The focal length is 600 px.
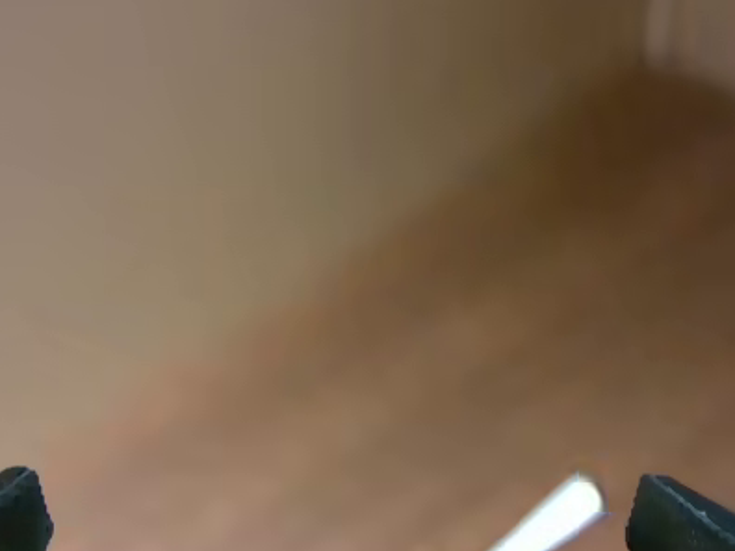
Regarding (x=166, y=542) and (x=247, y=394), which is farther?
(x=247, y=394)

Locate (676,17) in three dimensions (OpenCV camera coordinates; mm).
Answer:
(297, -249, 593)

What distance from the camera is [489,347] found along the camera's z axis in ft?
1.77

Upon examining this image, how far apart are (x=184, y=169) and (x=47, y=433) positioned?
299 mm

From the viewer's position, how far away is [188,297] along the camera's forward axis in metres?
0.54

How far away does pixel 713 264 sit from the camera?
0.52 m

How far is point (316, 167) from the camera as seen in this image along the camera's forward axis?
0.53 m

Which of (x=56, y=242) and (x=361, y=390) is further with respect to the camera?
(x=361, y=390)

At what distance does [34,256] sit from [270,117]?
0.696ft

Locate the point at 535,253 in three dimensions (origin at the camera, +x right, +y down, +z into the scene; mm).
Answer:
(160, -21, 585)

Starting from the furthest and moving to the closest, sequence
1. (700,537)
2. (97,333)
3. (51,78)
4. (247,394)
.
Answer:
(247,394)
(97,333)
(51,78)
(700,537)

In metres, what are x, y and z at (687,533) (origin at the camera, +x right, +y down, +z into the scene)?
(0.042, 0.034, 0.081)

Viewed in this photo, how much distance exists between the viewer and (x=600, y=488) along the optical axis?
43.8cm

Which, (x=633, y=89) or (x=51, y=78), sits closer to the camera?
(x=51, y=78)

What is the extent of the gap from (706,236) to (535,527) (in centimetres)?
29.5

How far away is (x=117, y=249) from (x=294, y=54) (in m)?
0.21

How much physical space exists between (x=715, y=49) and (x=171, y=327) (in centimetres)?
57.4

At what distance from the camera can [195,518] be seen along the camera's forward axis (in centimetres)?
53.0

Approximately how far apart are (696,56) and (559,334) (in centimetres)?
31.7

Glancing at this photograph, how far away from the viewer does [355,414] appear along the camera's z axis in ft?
1.78

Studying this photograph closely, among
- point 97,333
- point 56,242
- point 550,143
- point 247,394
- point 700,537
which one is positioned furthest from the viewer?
point 550,143

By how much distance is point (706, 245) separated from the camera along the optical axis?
53.1cm

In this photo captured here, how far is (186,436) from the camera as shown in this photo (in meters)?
0.59
